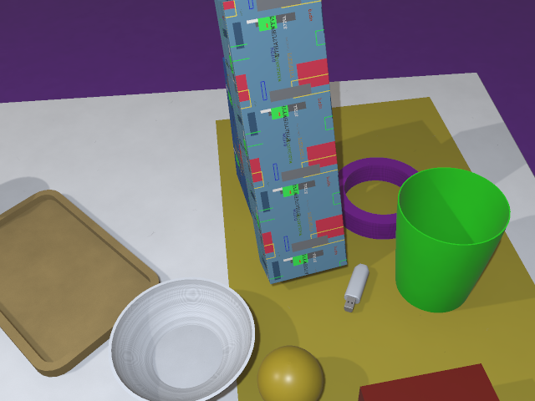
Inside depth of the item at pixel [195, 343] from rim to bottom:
0.031 metres
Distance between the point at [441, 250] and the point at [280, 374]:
0.157 metres
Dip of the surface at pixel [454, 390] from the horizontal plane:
0 degrees
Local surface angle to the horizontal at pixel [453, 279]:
84 degrees
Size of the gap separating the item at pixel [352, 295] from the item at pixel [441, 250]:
0.025 metres
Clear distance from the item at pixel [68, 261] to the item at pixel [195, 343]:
0.020 metres
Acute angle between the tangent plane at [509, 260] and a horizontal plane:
0 degrees
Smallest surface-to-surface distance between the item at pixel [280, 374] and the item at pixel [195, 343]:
0.010 metres
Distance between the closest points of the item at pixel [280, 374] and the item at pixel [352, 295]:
0.069 metres
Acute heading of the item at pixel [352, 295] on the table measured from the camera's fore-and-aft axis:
25 degrees
